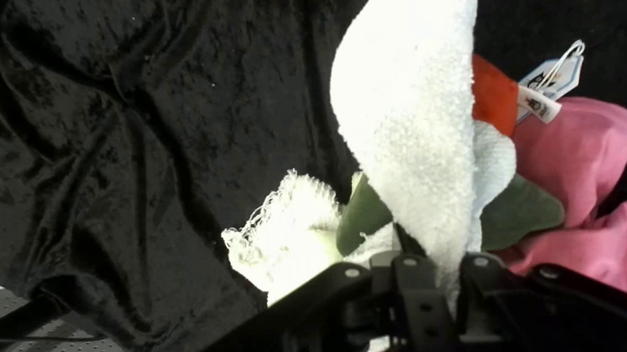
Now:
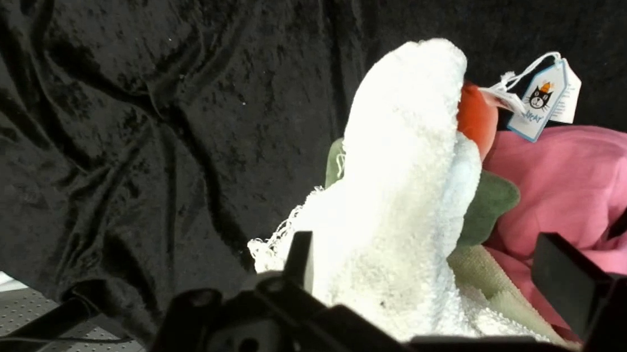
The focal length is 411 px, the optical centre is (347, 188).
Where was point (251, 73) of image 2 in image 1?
[220, 52]
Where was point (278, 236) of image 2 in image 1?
[253, 225]
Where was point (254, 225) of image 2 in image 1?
[227, 214]
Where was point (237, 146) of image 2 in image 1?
[208, 131]
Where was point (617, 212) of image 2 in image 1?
[606, 189]
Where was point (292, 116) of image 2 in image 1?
[264, 97]
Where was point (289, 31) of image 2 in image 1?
[258, 6]
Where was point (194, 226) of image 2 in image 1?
[166, 217]
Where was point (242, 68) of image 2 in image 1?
[210, 47]
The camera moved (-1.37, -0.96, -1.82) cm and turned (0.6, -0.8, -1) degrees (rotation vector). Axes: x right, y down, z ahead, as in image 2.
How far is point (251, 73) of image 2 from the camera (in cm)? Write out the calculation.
In image 1: (220, 52)
Lens distortion: small
Without the rotation = (220, 52) rotated by (-0.6, 0.8, 1) degrees = (229, 55)
Parallax in x = 229 − 251 = -22 px
Pixels from centre = 229 − 347 = -118 px
Depth = (focal length × move right − pixels from centre × move ahead) ÷ parallax = (411 × (-1.37) − (-118) × (-1.82)) ÷ (-22) = (-563.07 − 214.76) ÷ (-22) = -777.83 ÷ (-22) = 35.4 cm
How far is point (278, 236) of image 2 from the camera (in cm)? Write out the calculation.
In image 1: (253, 225)
Lens distortion: small
Without the rotation = (253, 225) rotated by (-0.6, 0.8, 1) degrees = (258, 228)
Parallax in x = 258 − 278 = -20 px
Pixels from centre = 258 − 347 = -89 px
Depth = (focal length × move right − pixels from centre × move ahead) ÷ parallax = (411 × (-1.37) − (-89) × (-1.82)) ÷ (-20) = (-563.07 − 161.98) ÷ (-20) = -725.05 ÷ (-20) = 36.3 cm
